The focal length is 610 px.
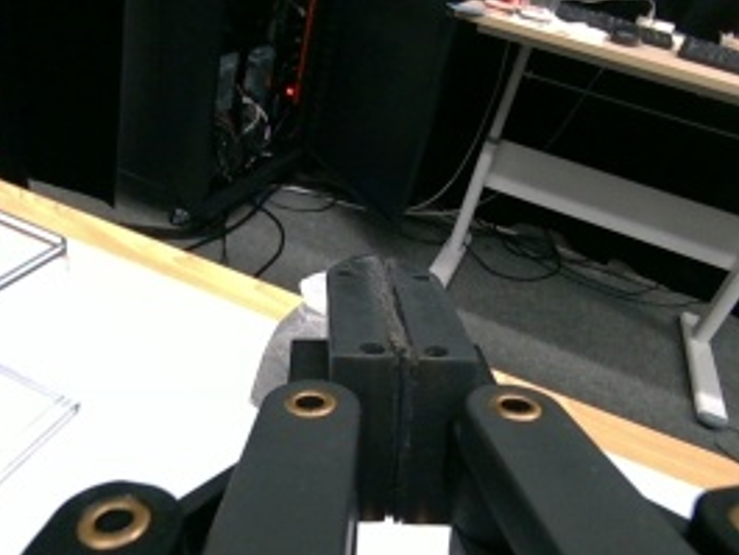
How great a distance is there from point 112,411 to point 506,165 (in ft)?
5.036

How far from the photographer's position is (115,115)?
138.2 centimetres

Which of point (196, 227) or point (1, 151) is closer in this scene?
point (1, 151)

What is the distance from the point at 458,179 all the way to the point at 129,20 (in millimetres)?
1058

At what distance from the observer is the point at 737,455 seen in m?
1.409

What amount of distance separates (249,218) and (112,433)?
1522 mm

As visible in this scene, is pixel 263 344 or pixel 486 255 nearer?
pixel 263 344

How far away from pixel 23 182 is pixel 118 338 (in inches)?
52.40

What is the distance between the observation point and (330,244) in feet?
5.839

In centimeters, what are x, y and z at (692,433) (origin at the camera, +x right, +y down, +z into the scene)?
(73.7, 35.8, 142.7)

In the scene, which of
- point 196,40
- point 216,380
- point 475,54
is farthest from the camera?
point 475,54

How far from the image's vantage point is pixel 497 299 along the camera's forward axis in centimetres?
171.9

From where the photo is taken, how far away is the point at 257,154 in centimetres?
182.0

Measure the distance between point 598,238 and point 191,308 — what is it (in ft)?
5.929

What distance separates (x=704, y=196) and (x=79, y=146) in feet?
5.279

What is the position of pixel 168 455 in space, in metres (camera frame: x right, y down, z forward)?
(-0.108, 0.096, 0.317)

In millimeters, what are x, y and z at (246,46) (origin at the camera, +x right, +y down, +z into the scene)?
(-353, -662, 1722)

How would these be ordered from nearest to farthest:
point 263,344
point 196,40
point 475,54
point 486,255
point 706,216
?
point 263,344 → point 196,40 → point 706,216 → point 475,54 → point 486,255

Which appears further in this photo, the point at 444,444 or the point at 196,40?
the point at 196,40

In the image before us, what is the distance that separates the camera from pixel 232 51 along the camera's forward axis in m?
1.646

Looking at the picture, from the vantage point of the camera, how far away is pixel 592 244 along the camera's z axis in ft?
6.623

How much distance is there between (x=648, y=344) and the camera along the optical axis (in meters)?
1.698

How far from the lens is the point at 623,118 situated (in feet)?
5.451
